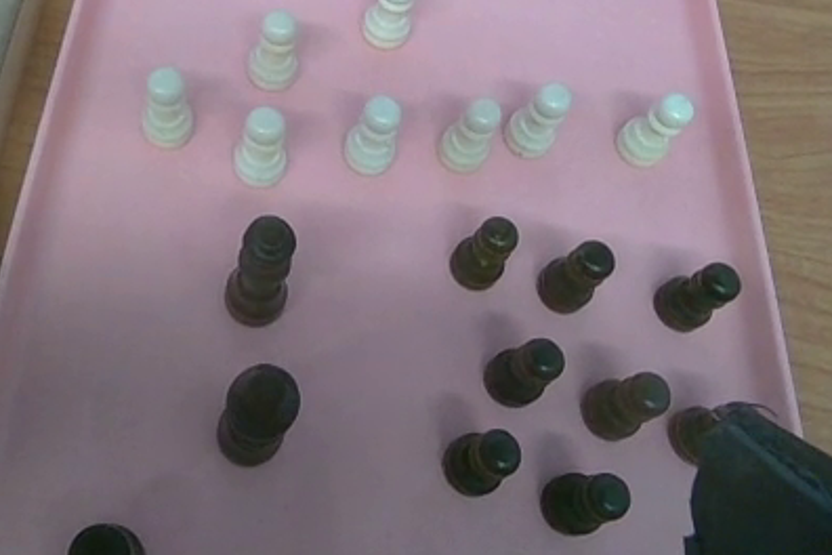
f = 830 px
Lining the jaws up with the pink tray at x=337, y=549 requires a translation of 0.7 cm right and 10.6 cm down.
To be level with the pink tray, the gripper must still advance 7.2 cm.
